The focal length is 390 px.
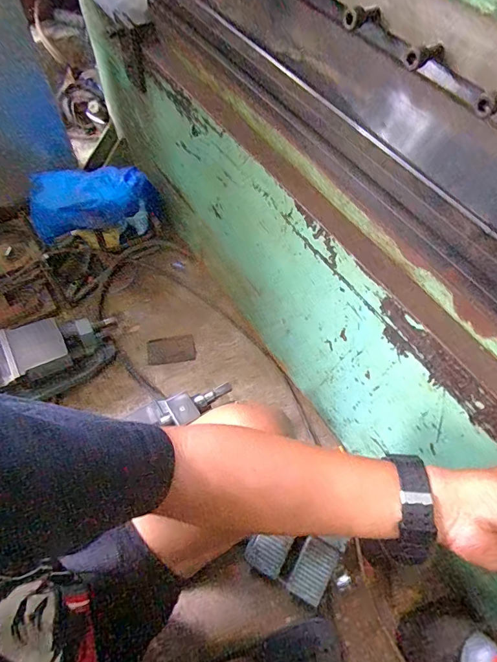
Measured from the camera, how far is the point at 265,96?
62.0cm

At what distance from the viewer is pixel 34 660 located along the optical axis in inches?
12.41

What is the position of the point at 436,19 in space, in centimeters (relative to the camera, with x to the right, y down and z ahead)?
(16.7, -27.8, 34.2)

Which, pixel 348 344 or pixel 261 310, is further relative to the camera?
pixel 261 310

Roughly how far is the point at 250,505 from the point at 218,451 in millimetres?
52

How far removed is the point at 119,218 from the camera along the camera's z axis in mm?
999

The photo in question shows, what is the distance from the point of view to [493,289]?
0.438m

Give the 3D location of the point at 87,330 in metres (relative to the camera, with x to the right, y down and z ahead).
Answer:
(-0.366, -0.003, 0.877)

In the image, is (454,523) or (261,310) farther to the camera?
(261,310)

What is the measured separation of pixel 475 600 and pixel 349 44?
90.3 cm

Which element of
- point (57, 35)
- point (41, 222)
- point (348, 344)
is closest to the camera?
point (348, 344)

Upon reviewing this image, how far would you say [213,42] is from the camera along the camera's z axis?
2.210ft

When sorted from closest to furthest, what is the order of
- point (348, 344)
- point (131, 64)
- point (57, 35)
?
point (348, 344)
point (131, 64)
point (57, 35)

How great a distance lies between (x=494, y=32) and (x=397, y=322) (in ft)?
1.013

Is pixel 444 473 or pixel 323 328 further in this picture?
pixel 323 328

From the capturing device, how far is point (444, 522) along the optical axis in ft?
1.019

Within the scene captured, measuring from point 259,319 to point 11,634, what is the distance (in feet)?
2.373

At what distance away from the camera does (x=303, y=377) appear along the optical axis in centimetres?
89.1

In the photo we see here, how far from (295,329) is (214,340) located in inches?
10.77

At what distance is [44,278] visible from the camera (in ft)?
3.344

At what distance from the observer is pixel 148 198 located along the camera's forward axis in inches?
40.87

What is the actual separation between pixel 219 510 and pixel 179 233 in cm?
90.6

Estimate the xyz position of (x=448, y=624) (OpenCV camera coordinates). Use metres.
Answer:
(0.361, 0.530, 0.715)
